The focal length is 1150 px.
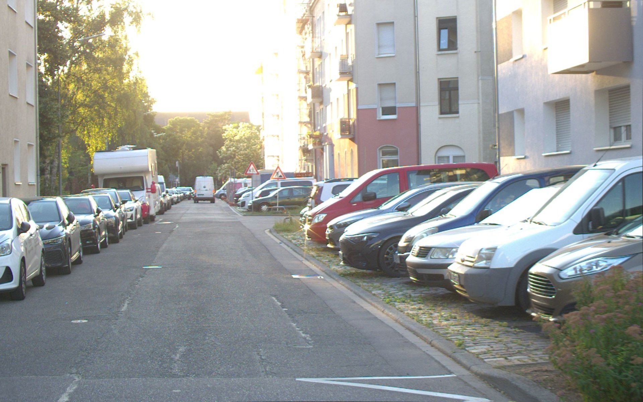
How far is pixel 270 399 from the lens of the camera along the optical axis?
8701 millimetres

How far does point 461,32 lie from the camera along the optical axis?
64194 millimetres

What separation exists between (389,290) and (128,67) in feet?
150

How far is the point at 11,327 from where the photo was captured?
13172 millimetres

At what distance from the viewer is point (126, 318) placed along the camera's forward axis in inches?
553

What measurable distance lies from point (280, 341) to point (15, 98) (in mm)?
29105

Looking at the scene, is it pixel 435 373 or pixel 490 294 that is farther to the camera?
pixel 490 294

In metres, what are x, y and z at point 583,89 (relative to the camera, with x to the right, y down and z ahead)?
(6.40, -2.57, 27.75)

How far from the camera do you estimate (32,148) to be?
4238cm

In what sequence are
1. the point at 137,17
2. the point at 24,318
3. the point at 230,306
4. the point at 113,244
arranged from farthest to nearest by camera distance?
1. the point at 137,17
2. the point at 113,244
3. the point at 230,306
4. the point at 24,318

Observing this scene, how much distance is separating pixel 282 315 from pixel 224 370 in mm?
4554

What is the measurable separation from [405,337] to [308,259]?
12.8 metres

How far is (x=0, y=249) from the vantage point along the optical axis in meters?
16.0

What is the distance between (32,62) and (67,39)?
1169 cm

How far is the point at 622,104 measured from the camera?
26.2m

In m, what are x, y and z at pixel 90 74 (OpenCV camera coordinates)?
(-11.86, -6.32, 59.50)

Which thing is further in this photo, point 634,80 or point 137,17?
point 137,17

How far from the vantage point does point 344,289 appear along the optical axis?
18.2 metres

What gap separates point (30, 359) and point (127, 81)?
51946 millimetres

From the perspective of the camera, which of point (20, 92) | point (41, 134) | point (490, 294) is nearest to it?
point (490, 294)

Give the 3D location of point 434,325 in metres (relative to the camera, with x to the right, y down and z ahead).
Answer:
(1.29, 1.43, 12.85)

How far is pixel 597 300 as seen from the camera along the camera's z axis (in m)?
8.68
